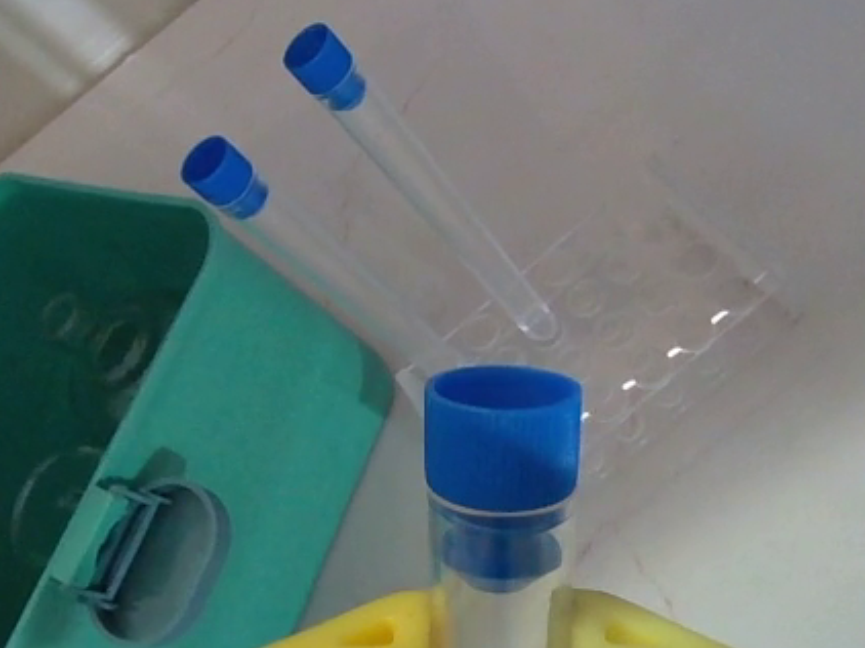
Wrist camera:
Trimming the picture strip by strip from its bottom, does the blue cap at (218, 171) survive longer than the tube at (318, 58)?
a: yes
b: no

b

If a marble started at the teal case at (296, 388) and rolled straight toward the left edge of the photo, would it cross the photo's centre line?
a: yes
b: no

b

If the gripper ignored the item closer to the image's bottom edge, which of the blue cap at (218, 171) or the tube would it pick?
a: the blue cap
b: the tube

b

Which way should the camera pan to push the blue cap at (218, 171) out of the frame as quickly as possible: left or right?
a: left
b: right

b

